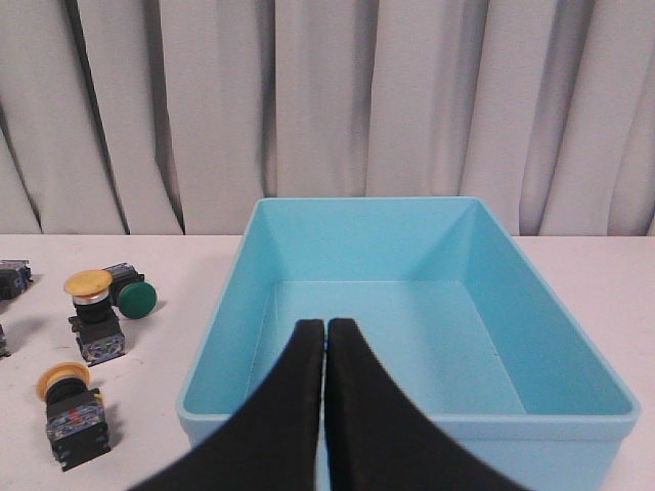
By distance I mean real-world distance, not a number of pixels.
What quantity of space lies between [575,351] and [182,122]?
482 millimetres

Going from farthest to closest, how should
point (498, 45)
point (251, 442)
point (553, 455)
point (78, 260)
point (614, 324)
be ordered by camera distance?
point (78, 260), point (498, 45), point (614, 324), point (553, 455), point (251, 442)

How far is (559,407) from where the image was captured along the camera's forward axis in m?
0.326

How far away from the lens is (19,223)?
69.5 centimetres

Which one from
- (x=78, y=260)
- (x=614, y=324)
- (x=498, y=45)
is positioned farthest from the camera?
(x=78, y=260)

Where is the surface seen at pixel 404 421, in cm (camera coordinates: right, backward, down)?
(1.2, -7.3, 2.7)

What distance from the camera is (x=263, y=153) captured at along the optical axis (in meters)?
0.639

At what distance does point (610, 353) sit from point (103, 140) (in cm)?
61.1

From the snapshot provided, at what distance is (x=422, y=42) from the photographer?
55.2 cm

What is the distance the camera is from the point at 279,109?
60.0 centimetres

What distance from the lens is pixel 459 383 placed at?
42.4 centimetres

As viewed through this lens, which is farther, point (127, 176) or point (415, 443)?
point (127, 176)

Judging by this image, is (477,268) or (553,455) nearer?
(553,455)

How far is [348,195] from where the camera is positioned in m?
0.674

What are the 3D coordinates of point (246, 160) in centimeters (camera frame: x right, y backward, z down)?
(-9.8, -63.0, -9.2)

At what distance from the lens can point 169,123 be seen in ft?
2.032

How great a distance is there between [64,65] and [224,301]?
39.7cm

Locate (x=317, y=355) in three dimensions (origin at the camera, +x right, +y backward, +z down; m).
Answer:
(-0.001, -0.094, 0.023)

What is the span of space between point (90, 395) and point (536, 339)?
1.075 feet

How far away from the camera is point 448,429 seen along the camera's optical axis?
0.842 feet

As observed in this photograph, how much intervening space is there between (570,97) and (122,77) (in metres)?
0.520

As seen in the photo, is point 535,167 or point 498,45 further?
point 535,167

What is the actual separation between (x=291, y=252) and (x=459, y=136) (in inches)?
10.28
